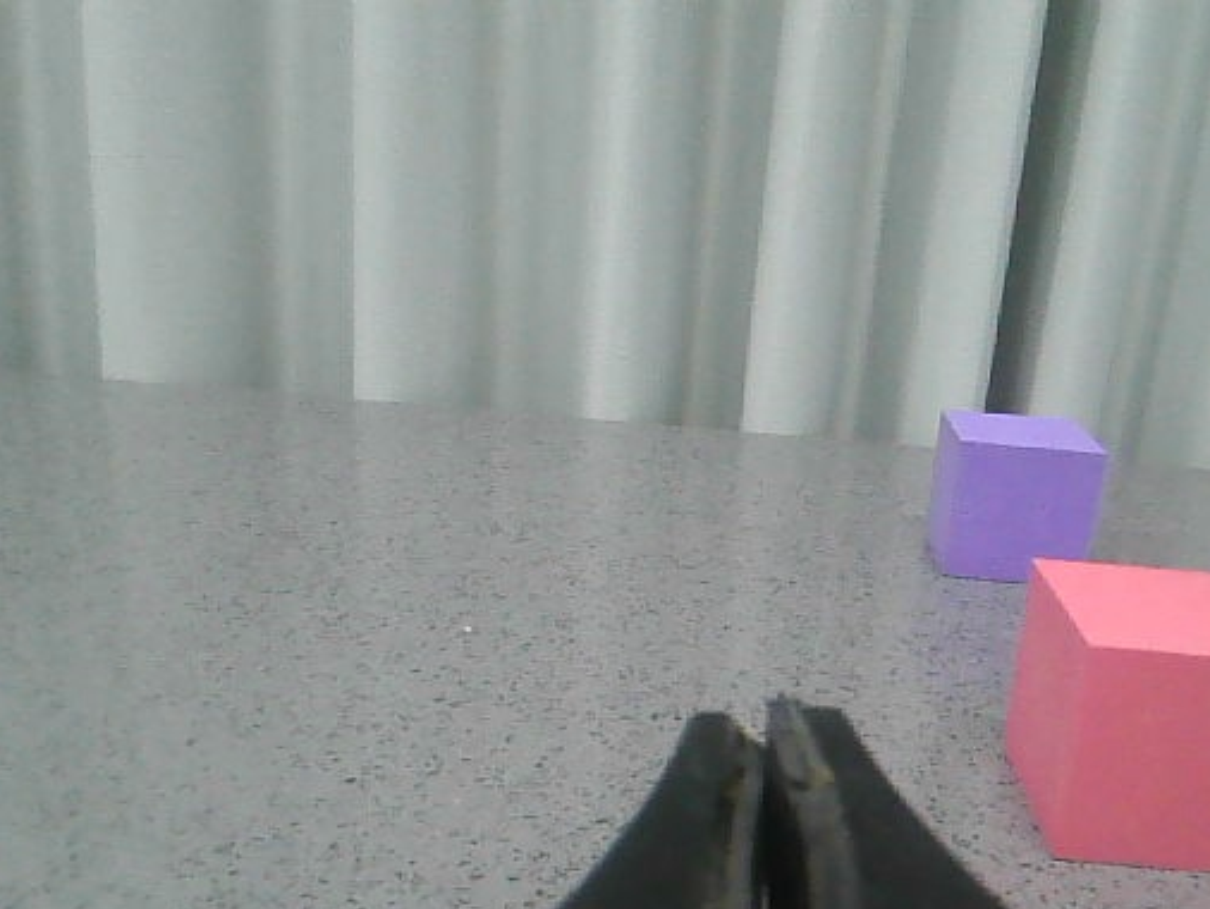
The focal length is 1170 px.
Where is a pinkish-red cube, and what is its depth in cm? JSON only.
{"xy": [1170, 699], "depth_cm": 28.8}
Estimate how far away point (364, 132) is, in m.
0.653
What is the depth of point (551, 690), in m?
0.366
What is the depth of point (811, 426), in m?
0.727
